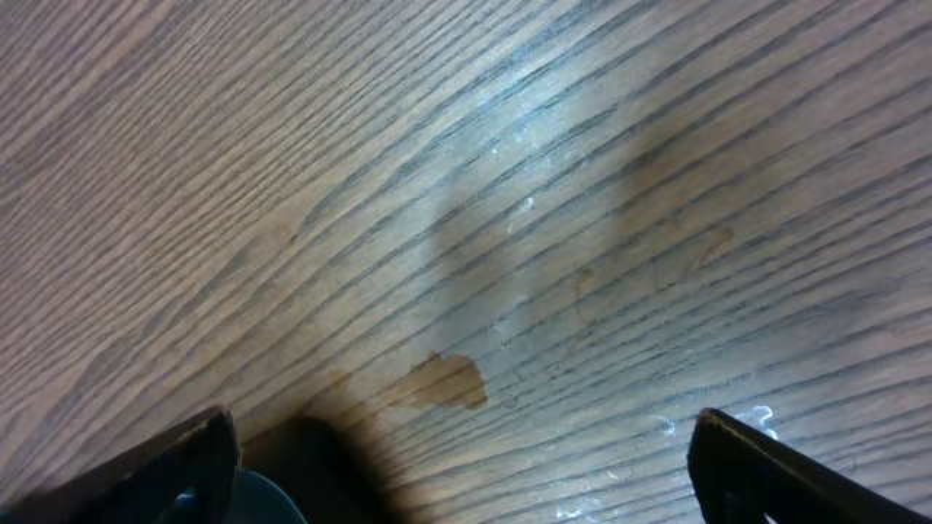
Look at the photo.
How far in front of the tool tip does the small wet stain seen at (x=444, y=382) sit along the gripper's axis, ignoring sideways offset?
3 inches.
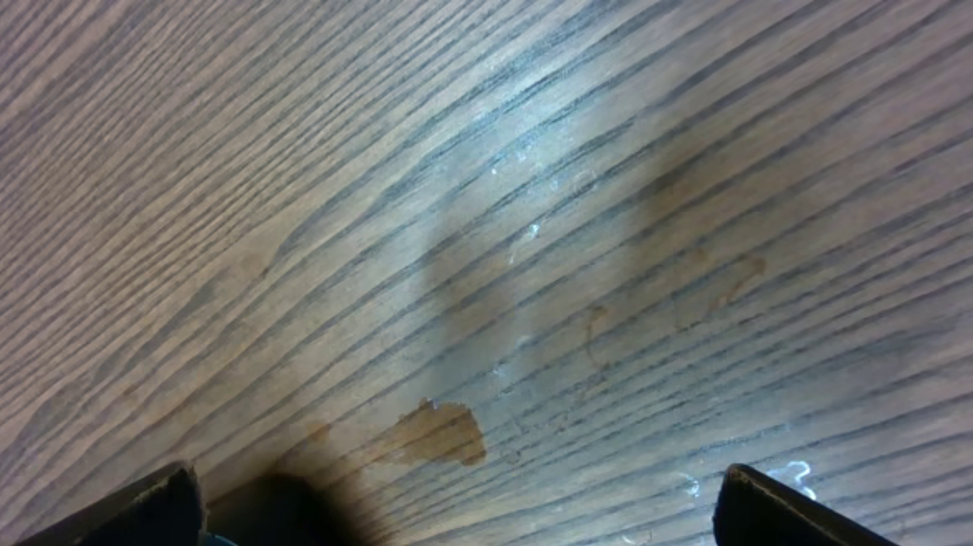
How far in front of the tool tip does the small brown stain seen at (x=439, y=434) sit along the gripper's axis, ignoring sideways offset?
3 inches.
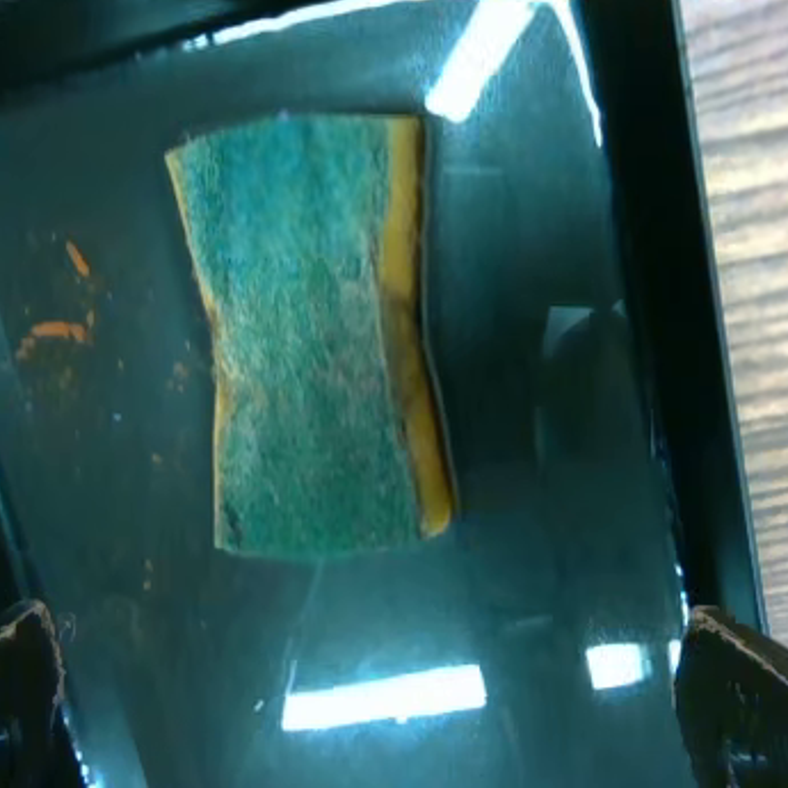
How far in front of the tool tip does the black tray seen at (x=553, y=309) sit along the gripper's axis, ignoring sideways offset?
4 inches.
